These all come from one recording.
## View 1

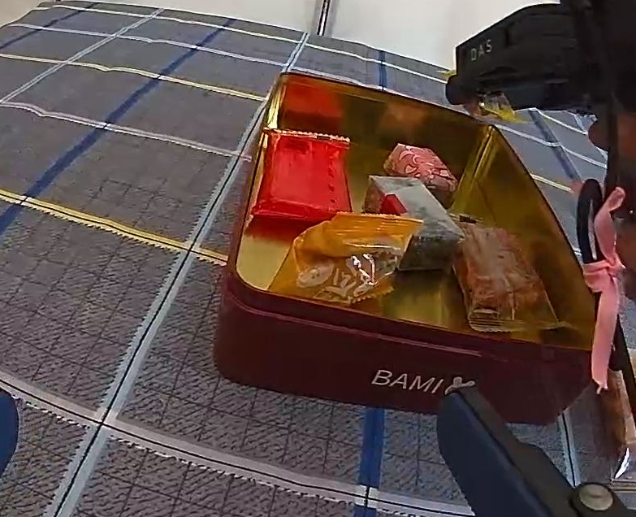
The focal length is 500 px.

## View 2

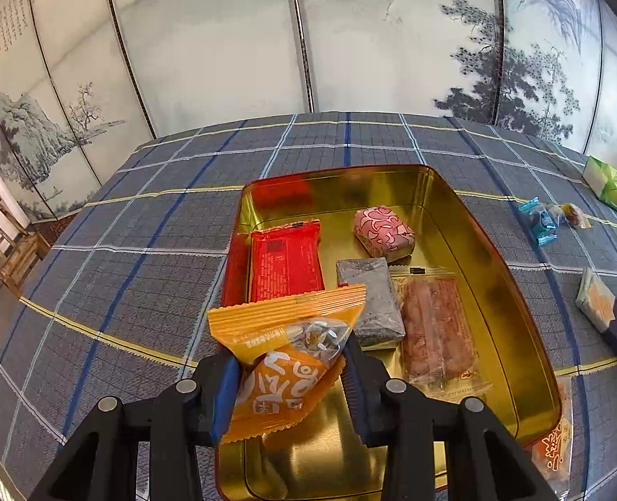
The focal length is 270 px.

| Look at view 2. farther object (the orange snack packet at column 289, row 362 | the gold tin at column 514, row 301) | the gold tin |
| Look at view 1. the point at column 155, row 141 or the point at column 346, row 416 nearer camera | the point at column 346, row 416 |
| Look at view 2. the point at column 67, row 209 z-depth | 40.5 inches |
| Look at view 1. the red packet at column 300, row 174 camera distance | 12.3 inches |
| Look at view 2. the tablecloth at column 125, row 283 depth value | 9.1 inches |
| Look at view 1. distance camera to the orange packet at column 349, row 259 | 9.1 inches |
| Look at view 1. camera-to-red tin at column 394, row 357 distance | 7.4 inches |
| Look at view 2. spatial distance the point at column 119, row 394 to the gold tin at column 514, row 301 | 11.2 inches |
